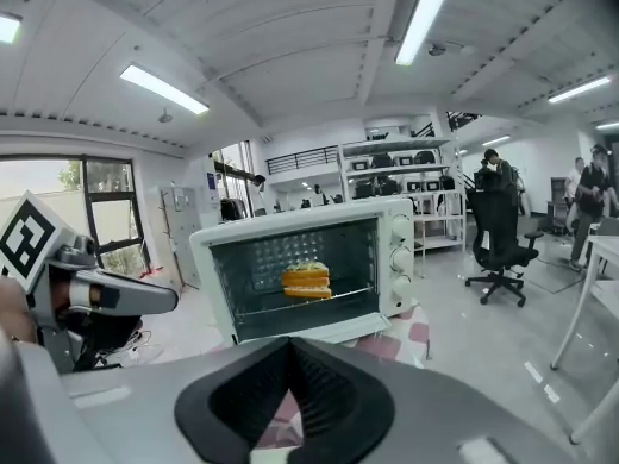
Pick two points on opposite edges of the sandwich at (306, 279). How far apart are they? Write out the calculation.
Real size ≈ 7.8 cm
Edges: (306, 262), (306, 298)
Apparent size = 298 - 262 = 36 px
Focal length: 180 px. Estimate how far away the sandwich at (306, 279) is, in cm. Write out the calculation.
Distance = focal length · real size / apparent size = 180 · 7.8 / 36 = 39.0 cm
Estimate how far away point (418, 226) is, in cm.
270.9
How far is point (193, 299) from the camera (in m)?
2.56
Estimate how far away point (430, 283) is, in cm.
184.2
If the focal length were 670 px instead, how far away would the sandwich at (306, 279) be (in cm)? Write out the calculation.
Distance = focal length · real size / apparent size = 670 · 7.8 / 36 = 145.2 cm
